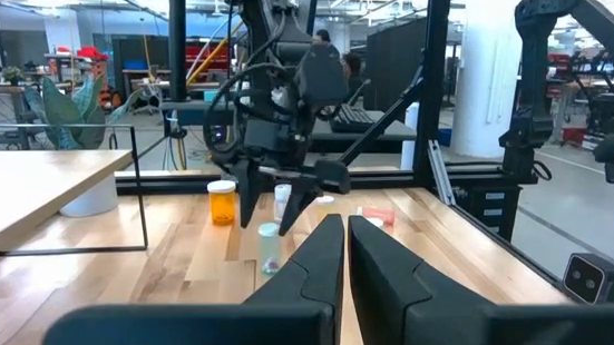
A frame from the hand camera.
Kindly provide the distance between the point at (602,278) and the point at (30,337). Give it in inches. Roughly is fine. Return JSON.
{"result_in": 22}
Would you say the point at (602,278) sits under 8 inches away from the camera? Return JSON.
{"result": false}
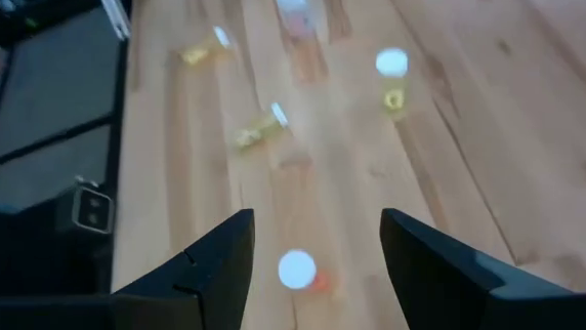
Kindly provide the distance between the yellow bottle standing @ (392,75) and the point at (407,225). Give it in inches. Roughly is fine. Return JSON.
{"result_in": 9}
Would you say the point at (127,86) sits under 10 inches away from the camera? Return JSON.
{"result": false}
